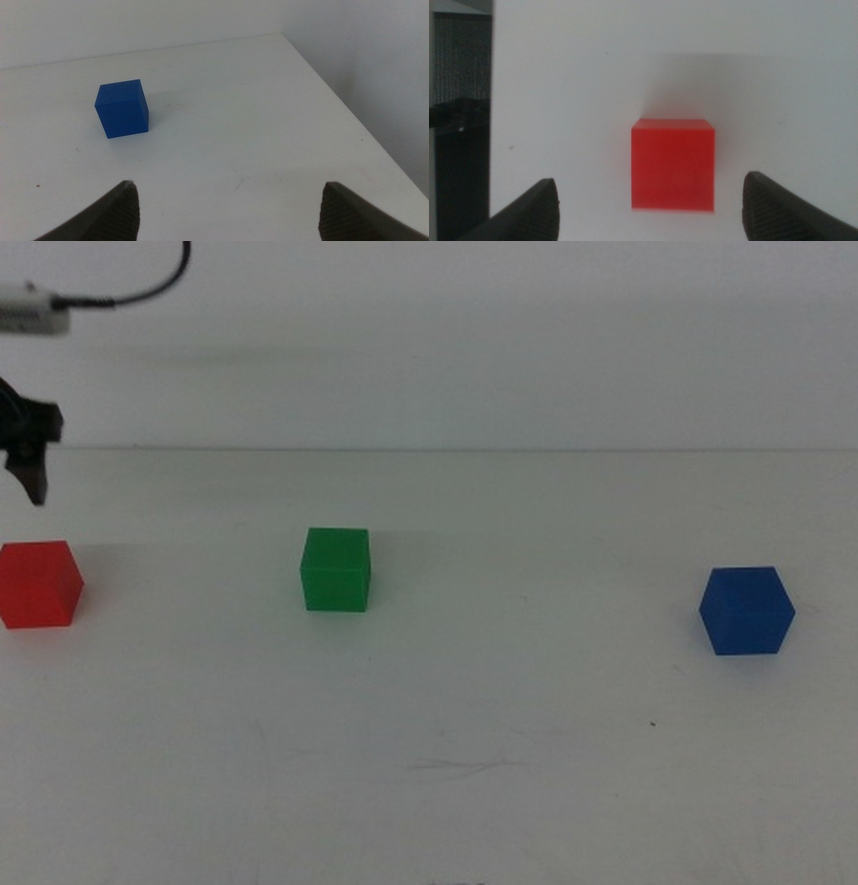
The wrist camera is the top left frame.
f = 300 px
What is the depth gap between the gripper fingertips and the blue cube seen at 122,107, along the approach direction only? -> 0.243 metres
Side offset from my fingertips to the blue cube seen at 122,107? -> 0.116 metres to the left
